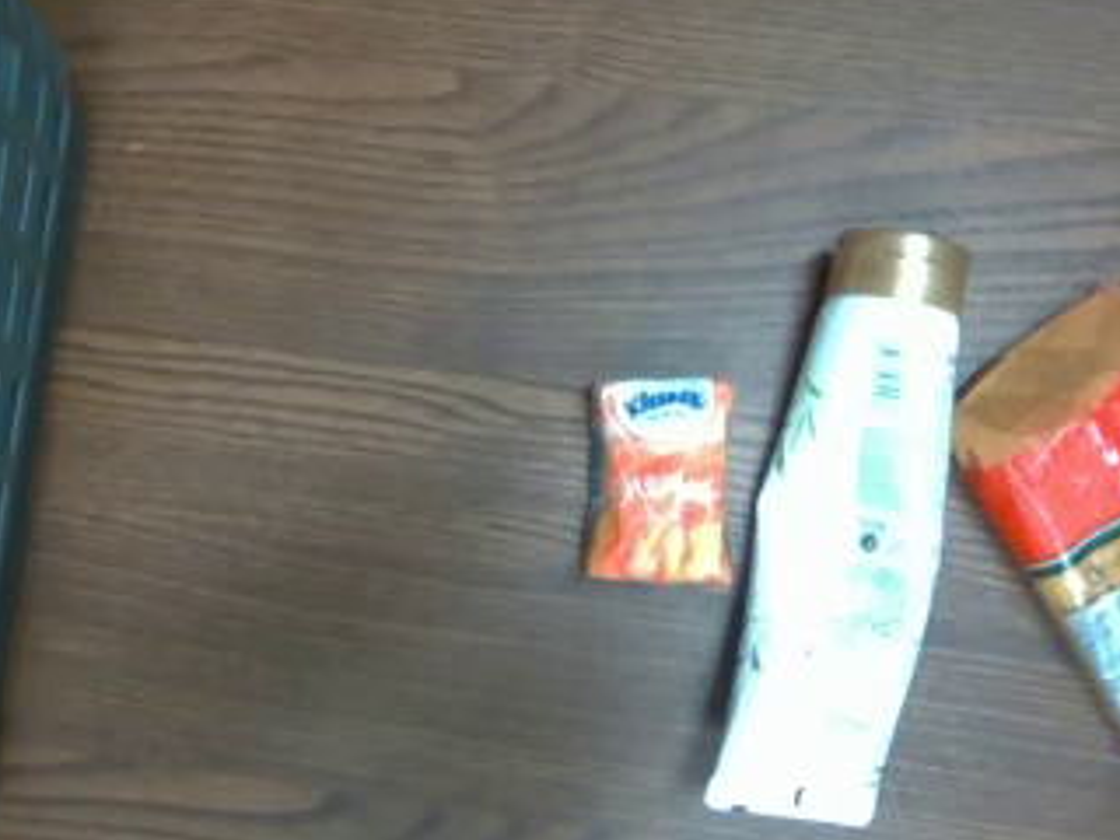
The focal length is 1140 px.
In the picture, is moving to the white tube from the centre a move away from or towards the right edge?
Towards

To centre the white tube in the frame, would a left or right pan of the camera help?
Right

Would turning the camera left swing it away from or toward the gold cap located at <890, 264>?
Away from

